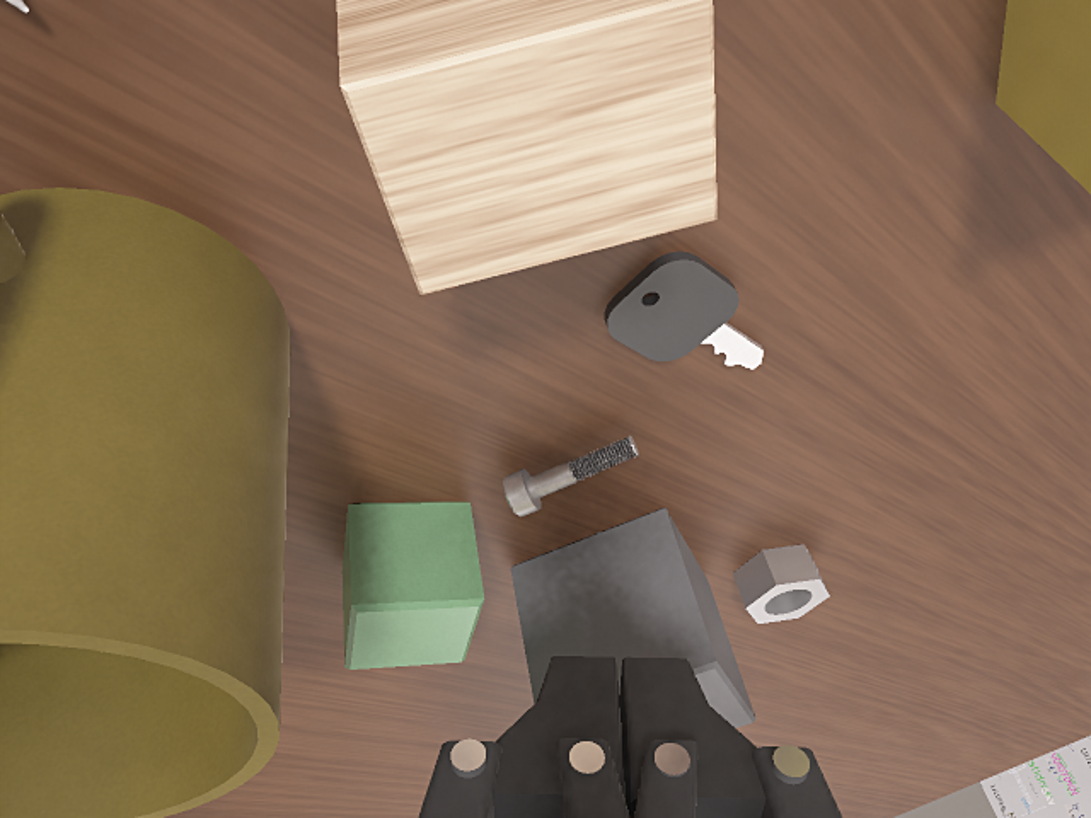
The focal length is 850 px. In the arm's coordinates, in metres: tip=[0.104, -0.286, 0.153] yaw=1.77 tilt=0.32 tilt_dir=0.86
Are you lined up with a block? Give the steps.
Block: pixel (409, 583)
Spot straight below the gripper: (525, 331)
Offset right in the picture: about -0.033 m
Offset up in the picture: about -0.054 m
Picture right, in the arm's axes = (cos(yaw), sin(yaw)) = (cos(1.77), sin(1.77)) = (-0.198, 0.980)
Picture up, in the arm's axes = (-sin(yaw), cos(yaw)) = (-0.980, -0.198)
Move = offset right * picture right + offset up * picture up = -0.033 * (-0.198, 0.980) + (-0.054) * (-0.980, -0.198) = (0.059, -0.022) m
Target = tip + move = (0.104, -0.286) + (0.059, -0.022) = (0.163, -0.308) m
Distance to move = sqrt(0.059^2 + (-0.022)^2) = 0.063 m
Lined up (within 0.02 m)? 0.063 >= 0.02, so no
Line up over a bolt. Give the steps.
Bolt: pixel (563, 474)
Spot straight below the gripper: (525, 331)
Offset right in the picture: about 0.008 m
Offset up in the picture: about -0.045 m
Picture right, in the arm's axes = (cos(yaw), sin(yaw)) = (cos(1.77), sin(1.77)) = (-0.198, 0.980)
Picture up, in the arm's axes = (-sin(yaw), cos(yaw)) = (-0.980, -0.198)
Move = offset right * picture right + offset up * picture up = 0.008 * (-0.198, 0.980) + (-0.045) * (-0.980, -0.198) = (0.043, 0.017) m
Target = tip + move = (0.104, -0.286) + (0.043, 0.017) = (0.147, -0.269) m
Distance to move = sqrt(0.043^2 + 0.017^2) = 0.046 m
Lined up already (within 0.02 m)? 0.046 >= 0.02, so no
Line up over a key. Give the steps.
Key: pixel (681, 312)
Spot straight below the gripper: (525, 331)
Offset right in the picture: about 0.034 m
Offset up in the picture: about 0.003 m
Picture right, in the arm's axes = (cos(yaw), sin(yaw)) = (cos(1.77), sin(1.77)) = (-0.198, 0.980)
Picture up, in the arm's axes = (-sin(yaw), cos(yaw)) = (-0.980, -0.198)
Move = offset right * picture right + offset up * picture up = 0.034 * (-0.198, 0.980) + 0.003 * (-0.980, -0.198) = (-0.010, 0.033) m
Target = tip + move = (0.104, -0.286) + (-0.010, 0.033) = (0.094, -0.253) m
Distance to move = sqrt((-0.010)^2 + 0.033^2) = 0.034 m
Lined up already (within 0.02 m)? 0.034 >= 0.02, so no
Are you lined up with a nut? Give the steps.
Nut: pixel (776, 578)
Spot straight below the gripper: (525, 331)
Offset right in the picture: about 0.078 m
Offset up in the picture: about -0.111 m
Picture right, in the arm's axes = (cos(yaw), sin(yaw)) = (cos(1.77), sin(1.77)) = (-0.198, 0.980)
Picture up, in the arm's axes = (-sin(yaw), cos(yaw)) = (-0.980, -0.198)
Move = offset right * picture right + offset up * picture up = 0.078 * (-0.198, 0.980) + (-0.111) * (-0.980, -0.198) = (0.093, 0.098) m
Target = tip + move = (0.104, -0.286) + (0.093, 0.098) = (0.197, -0.188) m
Distance to move = sqrt(0.093^2 + 0.098^2) = 0.135 m
Lined up (within 0.02 m)? 0.135 >= 0.02, so no
